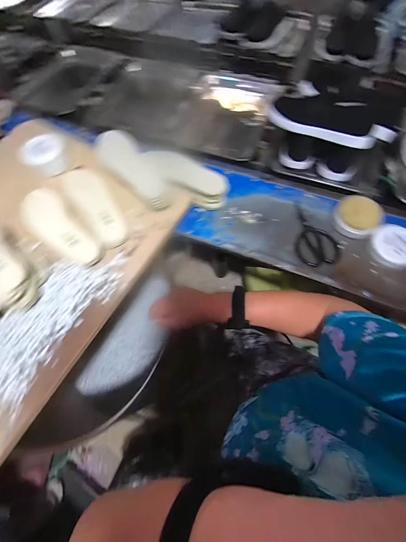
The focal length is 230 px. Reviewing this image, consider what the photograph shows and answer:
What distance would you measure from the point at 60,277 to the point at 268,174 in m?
0.596

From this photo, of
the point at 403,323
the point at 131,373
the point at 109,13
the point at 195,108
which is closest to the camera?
the point at 403,323

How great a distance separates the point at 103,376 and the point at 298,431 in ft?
2.837

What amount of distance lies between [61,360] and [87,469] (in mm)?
762

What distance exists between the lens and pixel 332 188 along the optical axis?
579 mm

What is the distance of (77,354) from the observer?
1.578 ft

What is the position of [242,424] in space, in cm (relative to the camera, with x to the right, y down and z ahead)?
(5.1, 19.2, 29.5)

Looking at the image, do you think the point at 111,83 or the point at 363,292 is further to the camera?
the point at 111,83

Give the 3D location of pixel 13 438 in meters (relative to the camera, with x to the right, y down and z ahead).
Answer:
(-0.339, 0.301, 0.434)

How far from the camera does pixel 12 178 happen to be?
0.688 meters

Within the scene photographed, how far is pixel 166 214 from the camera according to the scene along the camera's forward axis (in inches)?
23.08

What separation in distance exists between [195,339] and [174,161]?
68.3cm

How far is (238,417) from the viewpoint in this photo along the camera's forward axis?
0.308 m

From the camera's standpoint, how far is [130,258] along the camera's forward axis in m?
0.546

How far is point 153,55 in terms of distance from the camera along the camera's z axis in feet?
3.340

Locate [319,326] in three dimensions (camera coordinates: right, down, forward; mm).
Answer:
(168, 78, 327)

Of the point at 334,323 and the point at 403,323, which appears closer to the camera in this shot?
the point at 334,323

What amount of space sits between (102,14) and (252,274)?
146.0 cm

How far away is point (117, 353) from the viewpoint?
3.005 feet

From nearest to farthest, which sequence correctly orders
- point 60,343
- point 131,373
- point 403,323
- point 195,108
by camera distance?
point 60,343 → point 403,323 → point 195,108 → point 131,373

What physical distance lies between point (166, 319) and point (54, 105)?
1.123 meters

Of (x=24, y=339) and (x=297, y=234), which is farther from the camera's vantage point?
(x=297, y=234)

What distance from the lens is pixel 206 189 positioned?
60.6 centimetres
